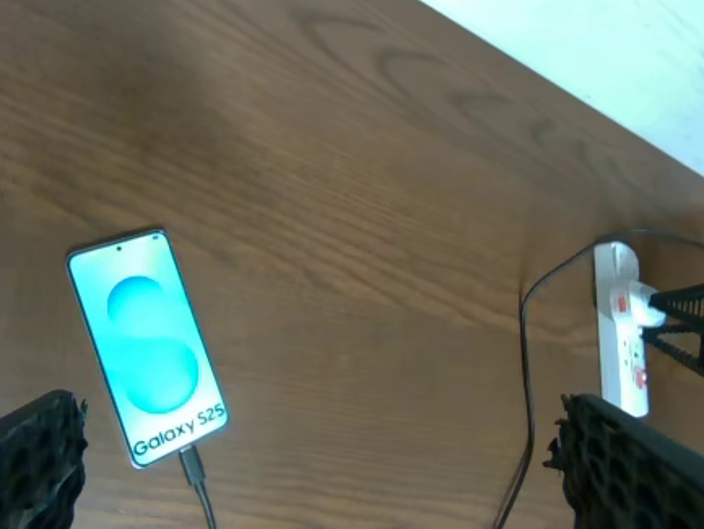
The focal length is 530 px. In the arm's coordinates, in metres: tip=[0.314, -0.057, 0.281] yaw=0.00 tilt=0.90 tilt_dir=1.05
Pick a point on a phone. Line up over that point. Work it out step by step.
Phone: at (150, 350)
Where the gripper would land: (71, 400)
Offset right in the picture ≈ 0.044 m
Offset up in the picture ≈ 0.033 m
Picture right, in the arm's axes = (cos(yaw), sin(yaw)) = (cos(0.00), sin(0.00)) = (1.000, 0.000)
Picture up, in the arm's axes = (-sin(yaw), cos(yaw)) = (0.000, 1.000)
Move = offset right × picture right + offset up × picture up = 0.044 × (1.000, 0.000) + 0.033 × (0.000, 1.000) = (0.044, 0.033) m
New position = tip + move = (0.314, -0.057) + (0.044, 0.033) = (0.358, -0.024) m
Distance to move = √(0.044² + 0.033²) = 0.055 m
Lined up already (within 0.02 m)? 0.055 ≥ 0.02, so no
